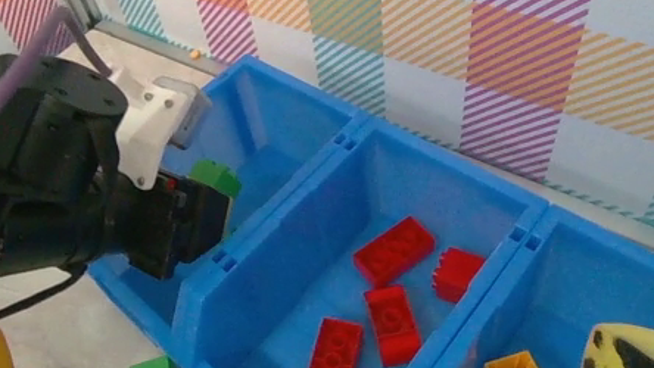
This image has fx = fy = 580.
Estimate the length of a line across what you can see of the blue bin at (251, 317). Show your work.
True size ≈ 14.9 cm
Edge pixels: (260, 222), (437, 354)
Size in the image = sqrt((437 - 260)^2 + (354 - 222)^2) = 221 px
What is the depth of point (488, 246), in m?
0.452
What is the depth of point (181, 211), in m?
0.388
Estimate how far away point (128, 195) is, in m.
0.375
